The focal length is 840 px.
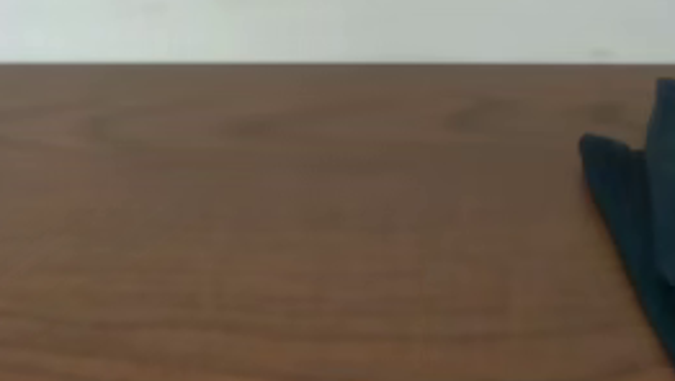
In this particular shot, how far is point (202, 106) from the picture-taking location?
0.574m

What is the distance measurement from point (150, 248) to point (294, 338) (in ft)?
0.353

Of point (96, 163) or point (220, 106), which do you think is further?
point (220, 106)

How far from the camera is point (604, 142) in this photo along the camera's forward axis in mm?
481

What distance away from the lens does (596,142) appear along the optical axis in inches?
18.99

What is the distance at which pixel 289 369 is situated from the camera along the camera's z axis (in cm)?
35.4

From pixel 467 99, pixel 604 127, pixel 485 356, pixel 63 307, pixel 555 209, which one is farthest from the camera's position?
pixel 467 99

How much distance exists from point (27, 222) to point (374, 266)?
196mm

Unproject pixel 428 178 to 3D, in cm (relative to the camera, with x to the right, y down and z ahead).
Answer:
(5.3, -0.7, 47.6)

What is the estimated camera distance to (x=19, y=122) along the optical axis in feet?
1.881

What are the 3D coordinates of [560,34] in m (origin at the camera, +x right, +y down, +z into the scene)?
(0.161, -0.112, 0.587)

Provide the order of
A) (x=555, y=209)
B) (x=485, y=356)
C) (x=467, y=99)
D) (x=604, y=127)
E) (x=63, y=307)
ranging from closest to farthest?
(x=485, y=356) < (x=63, y=307) < (x=555, y=209) < (x=604, y=127) < (x=467, y=99)

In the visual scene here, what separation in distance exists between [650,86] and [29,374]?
421mm

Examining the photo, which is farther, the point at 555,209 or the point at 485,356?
the point at 555,209

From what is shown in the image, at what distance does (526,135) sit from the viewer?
513mm

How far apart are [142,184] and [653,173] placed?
28.6 cm

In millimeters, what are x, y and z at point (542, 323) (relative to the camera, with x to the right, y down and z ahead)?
(91, 59, 366)

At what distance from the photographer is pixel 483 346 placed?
35.6 centimetres

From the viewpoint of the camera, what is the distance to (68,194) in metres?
0.490

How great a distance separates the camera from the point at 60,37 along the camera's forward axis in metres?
0.646

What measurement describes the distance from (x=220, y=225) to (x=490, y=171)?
15.6 centimetres

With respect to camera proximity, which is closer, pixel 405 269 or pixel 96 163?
pixel 405 269
